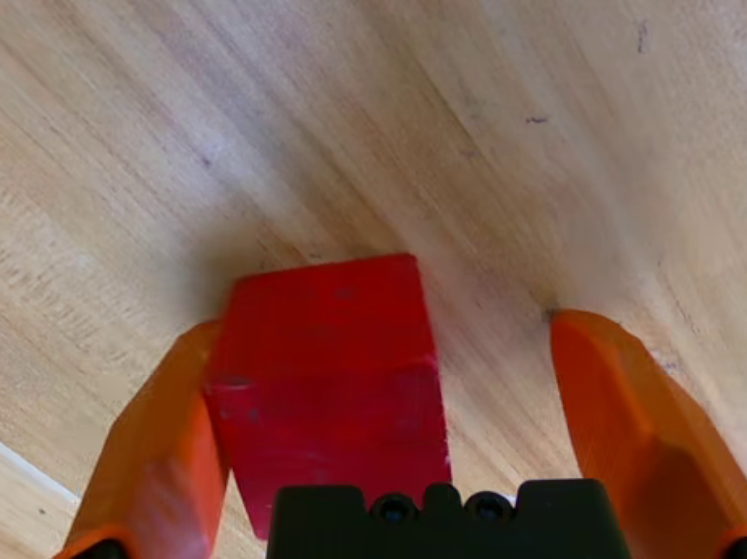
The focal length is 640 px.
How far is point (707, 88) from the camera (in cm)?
12.3
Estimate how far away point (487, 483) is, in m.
0.175
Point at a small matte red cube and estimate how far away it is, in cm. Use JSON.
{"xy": [322, 382], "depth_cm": 11.2}
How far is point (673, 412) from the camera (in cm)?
10.7
